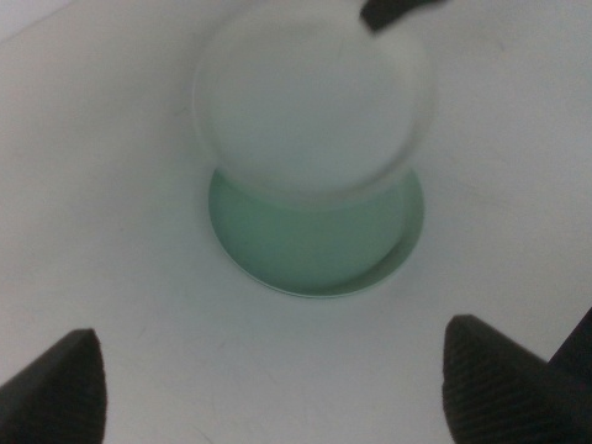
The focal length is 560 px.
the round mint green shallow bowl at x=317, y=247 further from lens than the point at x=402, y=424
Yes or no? Yes.
